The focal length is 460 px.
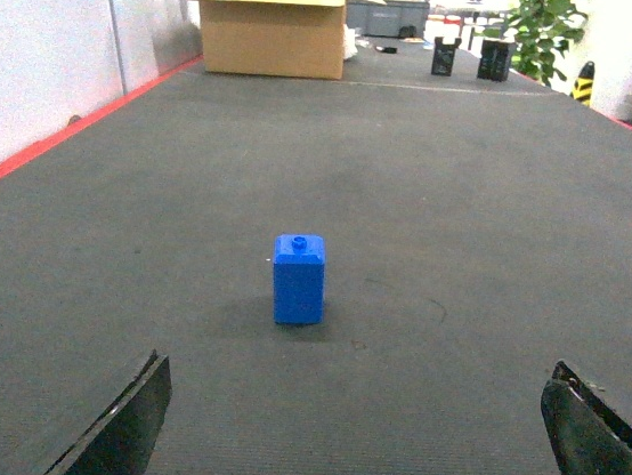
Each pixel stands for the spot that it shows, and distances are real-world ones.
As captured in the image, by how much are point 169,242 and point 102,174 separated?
26.5cm

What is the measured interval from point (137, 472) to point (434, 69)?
1.828 metres

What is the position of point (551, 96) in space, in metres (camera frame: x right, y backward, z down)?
(0.746, -1.456, -0.448)

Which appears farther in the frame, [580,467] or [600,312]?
[600,312]

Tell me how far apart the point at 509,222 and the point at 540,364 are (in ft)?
0.965

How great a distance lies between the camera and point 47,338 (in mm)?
401

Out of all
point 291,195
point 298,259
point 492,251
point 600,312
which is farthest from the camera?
point 291,195

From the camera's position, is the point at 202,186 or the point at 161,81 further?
the point at 161,81

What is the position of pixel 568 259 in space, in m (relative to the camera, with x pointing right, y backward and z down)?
(0.308, -0.554, 0.027)

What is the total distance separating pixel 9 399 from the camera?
0.344m

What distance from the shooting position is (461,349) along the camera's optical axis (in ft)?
1.331

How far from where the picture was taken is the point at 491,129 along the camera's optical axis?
107.5 centimetres

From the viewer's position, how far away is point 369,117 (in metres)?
1.121

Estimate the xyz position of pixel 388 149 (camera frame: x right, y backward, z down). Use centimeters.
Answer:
(14.2, -90.9, -17.4)

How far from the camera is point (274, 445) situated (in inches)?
12.57

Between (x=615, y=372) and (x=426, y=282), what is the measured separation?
0.621 feet

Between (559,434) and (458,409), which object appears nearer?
(559,434)

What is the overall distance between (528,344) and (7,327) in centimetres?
47.1

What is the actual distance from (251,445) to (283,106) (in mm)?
972

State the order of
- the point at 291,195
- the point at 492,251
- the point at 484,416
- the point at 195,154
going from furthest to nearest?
the point at 195,154, the point at 291,195, the point at 492,251, the point at 484,416

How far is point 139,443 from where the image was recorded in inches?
3.40

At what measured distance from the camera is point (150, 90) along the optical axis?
1271mm

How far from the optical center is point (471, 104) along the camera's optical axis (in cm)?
130.7
